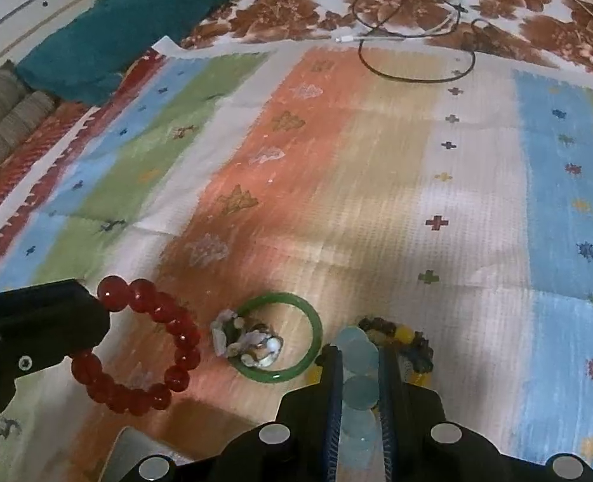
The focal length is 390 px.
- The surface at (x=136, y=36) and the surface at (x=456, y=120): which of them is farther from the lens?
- the surface at (x=136, y=36)
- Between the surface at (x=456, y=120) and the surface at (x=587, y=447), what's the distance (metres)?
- 0.367 metres
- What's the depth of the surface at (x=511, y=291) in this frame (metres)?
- 0.265 metres
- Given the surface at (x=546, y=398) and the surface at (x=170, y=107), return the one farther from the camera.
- the surface at (x=170, y=107)
